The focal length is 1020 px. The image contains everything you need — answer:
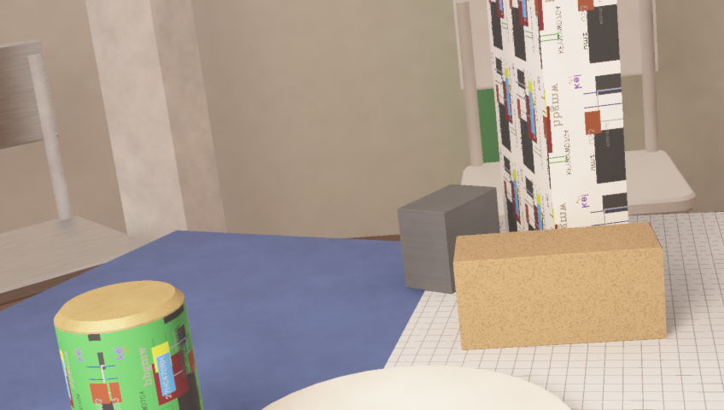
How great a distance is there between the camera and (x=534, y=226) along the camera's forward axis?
81.1cm

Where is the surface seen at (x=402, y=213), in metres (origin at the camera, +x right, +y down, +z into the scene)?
(0.033, 0.007, 0.828)

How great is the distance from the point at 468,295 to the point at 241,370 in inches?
6.72

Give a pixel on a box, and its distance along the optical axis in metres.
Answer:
[560, 286], 0.686 metres

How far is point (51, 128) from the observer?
2.186m

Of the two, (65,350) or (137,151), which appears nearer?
(65,350)

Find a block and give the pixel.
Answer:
[440, 231]

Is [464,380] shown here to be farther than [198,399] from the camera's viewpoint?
Yes

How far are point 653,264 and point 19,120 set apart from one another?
1755 millimetres

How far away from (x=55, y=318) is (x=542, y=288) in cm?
32.7

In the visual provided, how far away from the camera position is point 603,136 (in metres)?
0.726

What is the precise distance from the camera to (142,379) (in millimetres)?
500

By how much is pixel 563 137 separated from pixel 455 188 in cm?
16.5

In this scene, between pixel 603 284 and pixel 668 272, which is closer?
pixel 603 284

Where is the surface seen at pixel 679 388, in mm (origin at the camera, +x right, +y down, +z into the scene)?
(191, 110, 615)

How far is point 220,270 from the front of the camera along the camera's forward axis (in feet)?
3.164

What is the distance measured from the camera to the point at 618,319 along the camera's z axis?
0.687m

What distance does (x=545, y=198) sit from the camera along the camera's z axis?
757 millimetres

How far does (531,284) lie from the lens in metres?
0.689
